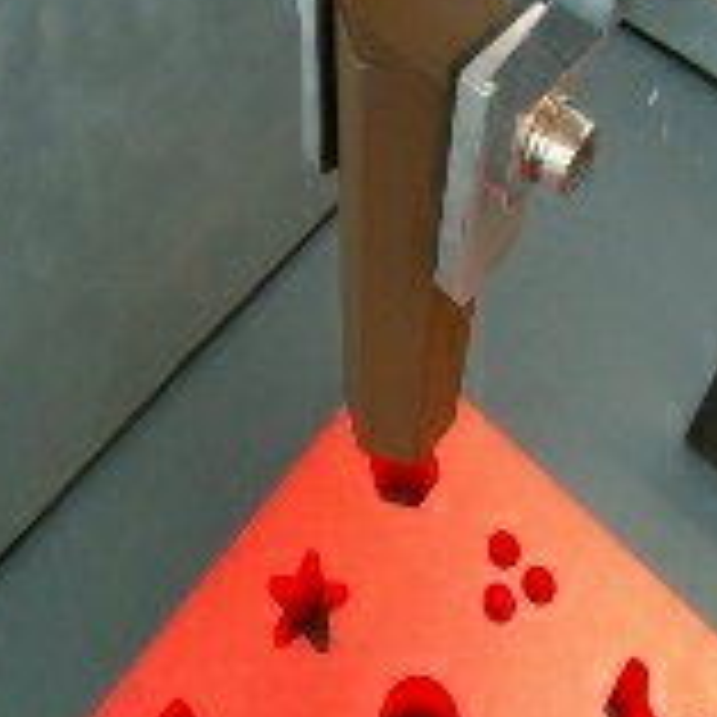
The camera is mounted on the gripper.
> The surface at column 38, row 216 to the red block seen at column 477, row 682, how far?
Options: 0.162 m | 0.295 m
0.295 m
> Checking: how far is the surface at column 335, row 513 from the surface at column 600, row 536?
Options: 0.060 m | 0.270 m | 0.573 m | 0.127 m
0.127 m
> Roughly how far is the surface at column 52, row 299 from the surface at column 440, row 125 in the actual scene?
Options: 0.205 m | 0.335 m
0.335 m
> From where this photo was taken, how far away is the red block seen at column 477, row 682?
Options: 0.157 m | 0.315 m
0.315 m
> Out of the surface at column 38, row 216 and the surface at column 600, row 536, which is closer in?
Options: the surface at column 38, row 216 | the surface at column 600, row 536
the surface at column 600, row 536
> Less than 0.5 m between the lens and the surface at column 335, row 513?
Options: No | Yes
Yes
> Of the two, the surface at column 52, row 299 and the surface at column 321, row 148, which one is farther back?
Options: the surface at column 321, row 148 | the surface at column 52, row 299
the surface at column 52, row 299
